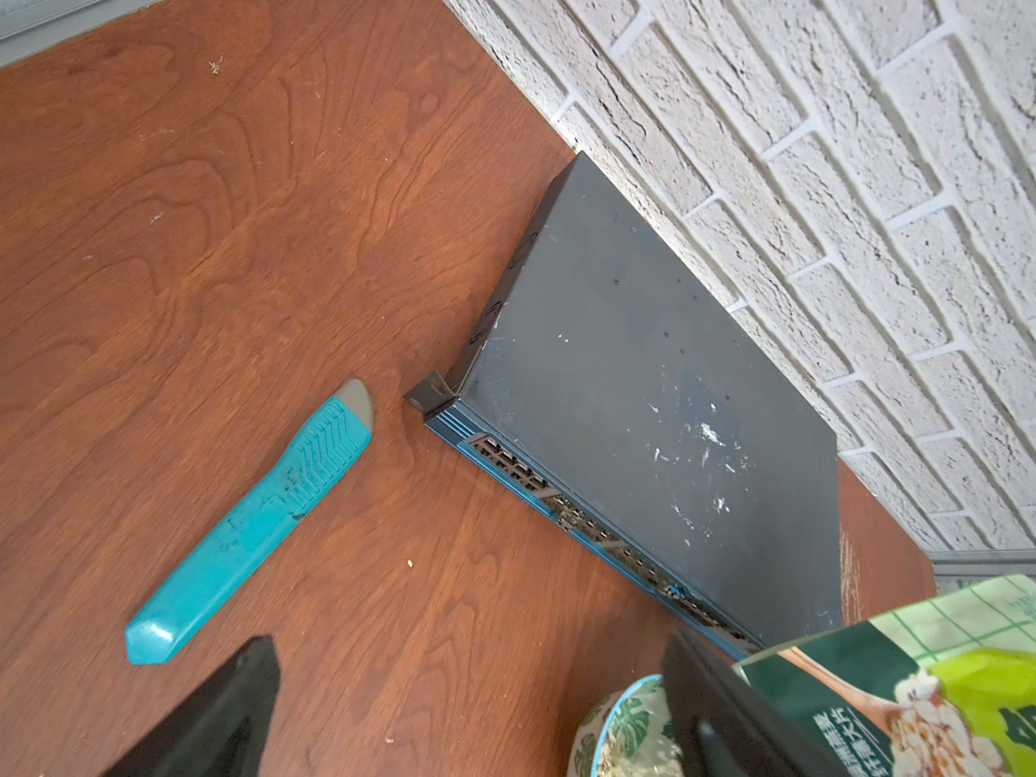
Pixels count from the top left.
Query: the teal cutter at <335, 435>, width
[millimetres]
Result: 28 millimetres
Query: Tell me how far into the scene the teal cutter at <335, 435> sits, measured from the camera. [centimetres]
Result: 24.8 centimetres
